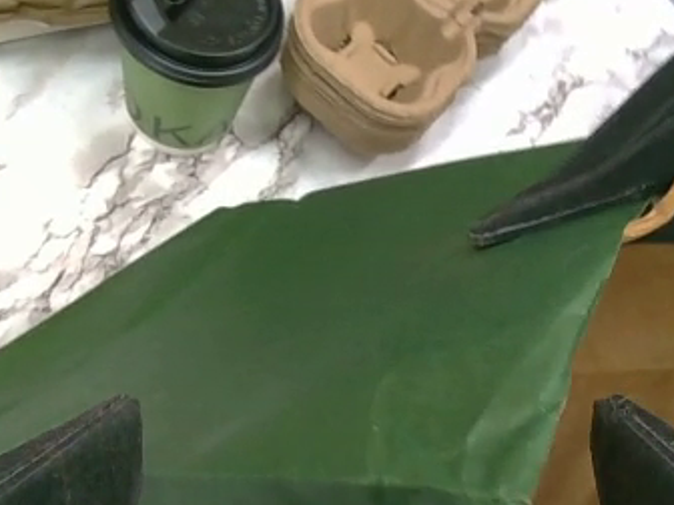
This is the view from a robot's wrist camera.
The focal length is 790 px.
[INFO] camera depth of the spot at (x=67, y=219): 474 millimeters
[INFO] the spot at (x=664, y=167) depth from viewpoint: 167 millimeters
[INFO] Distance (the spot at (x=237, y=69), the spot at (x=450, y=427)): 314 millimeters
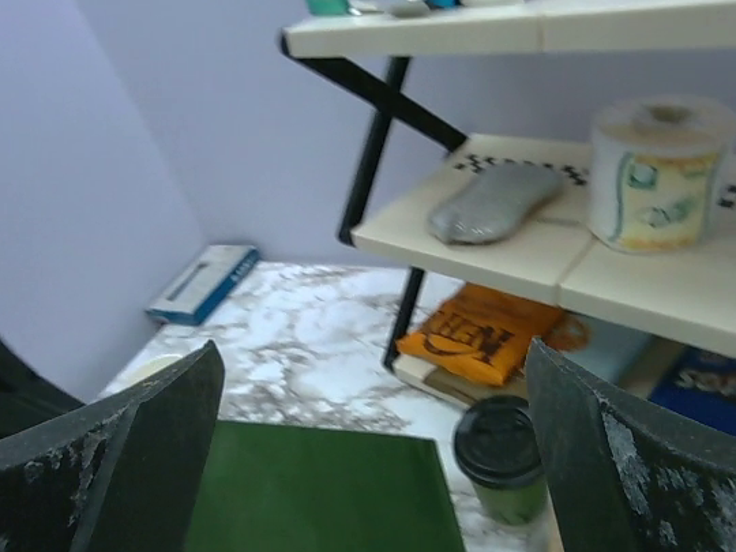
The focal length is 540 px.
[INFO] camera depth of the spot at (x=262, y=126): 848 millimeters
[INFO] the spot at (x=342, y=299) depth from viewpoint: 875 millimeters
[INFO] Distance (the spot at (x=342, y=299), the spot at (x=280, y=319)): 107 millimeters
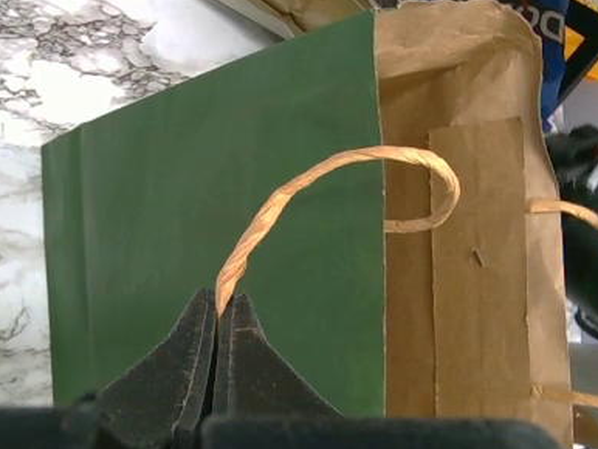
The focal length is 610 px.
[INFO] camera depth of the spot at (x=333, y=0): 476 millimeters
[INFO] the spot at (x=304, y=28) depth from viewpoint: 471 millimeters
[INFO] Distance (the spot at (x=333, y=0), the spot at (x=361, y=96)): 321 millimeters
